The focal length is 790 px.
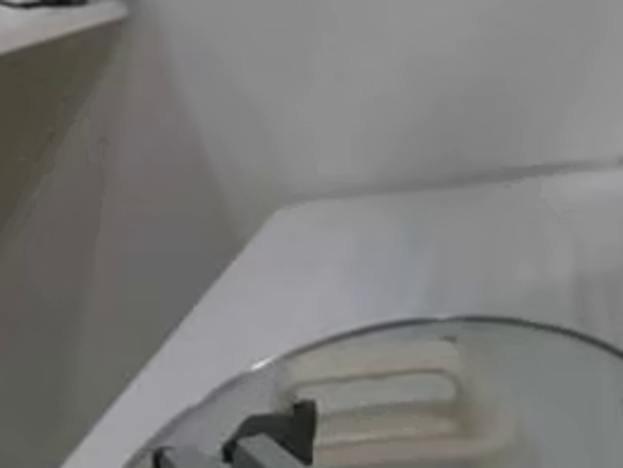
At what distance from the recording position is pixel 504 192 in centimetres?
66.7

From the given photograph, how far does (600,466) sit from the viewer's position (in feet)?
1.090

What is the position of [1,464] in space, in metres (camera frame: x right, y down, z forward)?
(-0.363, 0.273, 0.997)

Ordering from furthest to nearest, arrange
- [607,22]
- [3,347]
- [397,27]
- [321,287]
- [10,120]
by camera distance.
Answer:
[3,347]
[10,120]
[397,27]
[607,22]
[321,287]

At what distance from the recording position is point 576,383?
0.387 m

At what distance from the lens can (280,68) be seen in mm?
723

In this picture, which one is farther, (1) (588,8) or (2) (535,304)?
(1) (588,8)

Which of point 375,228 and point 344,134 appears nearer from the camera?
point 375,228

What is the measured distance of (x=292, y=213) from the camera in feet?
2.417

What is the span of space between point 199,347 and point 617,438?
0.932 ft

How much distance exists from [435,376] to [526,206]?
0.312m

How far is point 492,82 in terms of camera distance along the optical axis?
674 millimetres

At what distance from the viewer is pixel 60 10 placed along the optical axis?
26.48 inches

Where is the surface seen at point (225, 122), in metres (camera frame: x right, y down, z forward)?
(-0.077, -0.104, 0.758)

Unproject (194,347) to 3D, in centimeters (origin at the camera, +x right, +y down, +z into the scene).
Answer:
(-7.4, 7.4, 53.5)

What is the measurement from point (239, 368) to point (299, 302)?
8.6 centimetres

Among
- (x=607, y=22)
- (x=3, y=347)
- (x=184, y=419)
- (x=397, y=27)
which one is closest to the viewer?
(x=184, y=419)

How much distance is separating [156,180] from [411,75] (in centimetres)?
27.6

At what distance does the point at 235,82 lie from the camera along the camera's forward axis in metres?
0.742

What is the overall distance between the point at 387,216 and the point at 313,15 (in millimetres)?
189

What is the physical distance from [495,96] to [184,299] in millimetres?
383

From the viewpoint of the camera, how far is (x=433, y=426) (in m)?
0.335
